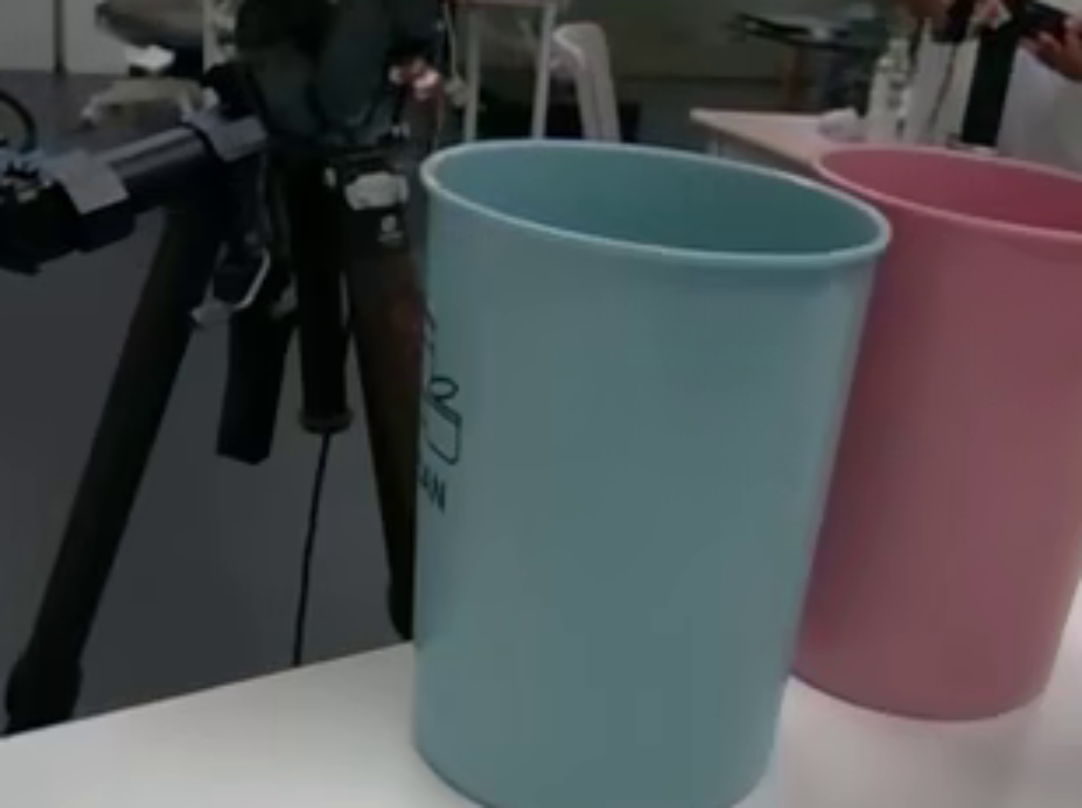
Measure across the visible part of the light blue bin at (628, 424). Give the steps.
Physical size ≈ 13.1 cm
Edges: (423, 485), (826, 492)
Apparent size = √((826 - 423)² + (492 - 485)²) = 403 px
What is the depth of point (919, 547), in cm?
54.1
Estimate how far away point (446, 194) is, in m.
0.400
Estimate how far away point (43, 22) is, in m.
3.913
